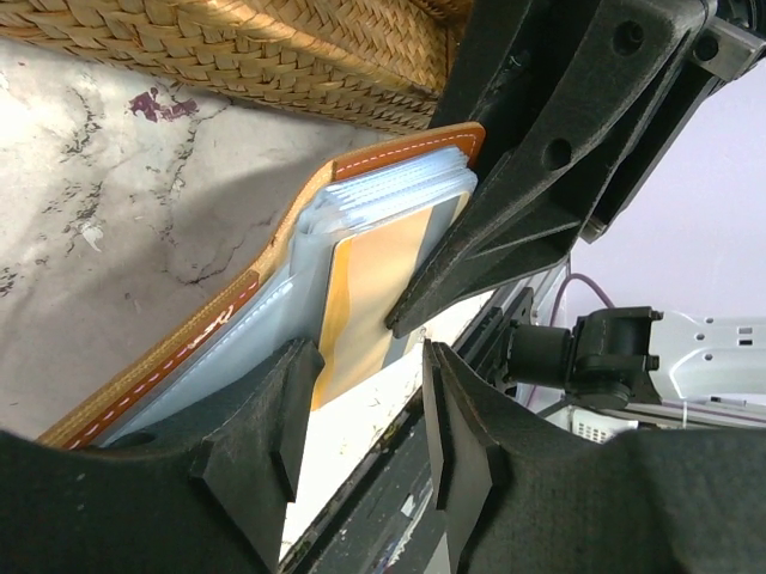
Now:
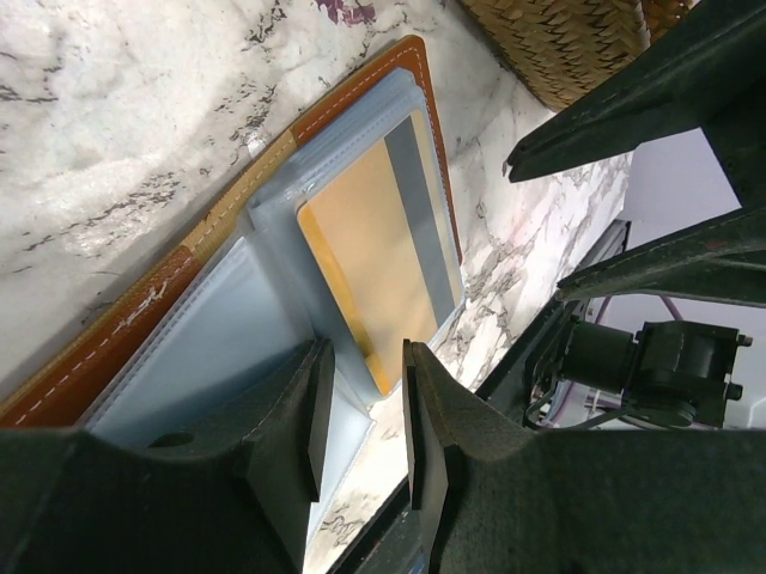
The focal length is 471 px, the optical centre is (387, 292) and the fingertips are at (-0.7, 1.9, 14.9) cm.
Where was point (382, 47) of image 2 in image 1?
[212, 130]
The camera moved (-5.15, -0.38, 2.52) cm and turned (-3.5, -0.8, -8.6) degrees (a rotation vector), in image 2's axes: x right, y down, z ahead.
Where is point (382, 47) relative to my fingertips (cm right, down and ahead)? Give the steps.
Same point in image 1: (212, 130)
Lens distortion: small
Without the rotation = (212, 130) rotated by (3.5, 0.8, 8.6) degrees = (244, 73)
Parallax in x = 244 − 382 = -138 px
Pixels from centre = 244 − 387 = -143 px
Depth = (focal length × move right − pixels from centre × move ahead) / parallax = (471 × (-5.15) − (-143) × 2.52) / (-138) = (-2425.65 − (-360.36)) / (-138) = -2065.29 / (-138) = 15.0 cm
Right of the camera = (x − centre x) × depth / focal length = (382 − 387) × 15.0 / 471 = -0.2 cm
Down from the camera = (y − centre y) × depth / focal length = (47 − 292) × 15.0 / 471 = -7.8 cm
From the fingertips = (right, down, depth) − fingertips = (-0.2, -7.8, 15.0) − (-0.7, 1.9, 14.9) = (0.5, -9.7, 0.1) cm
If I closed now, would that point be between the fingertips? no
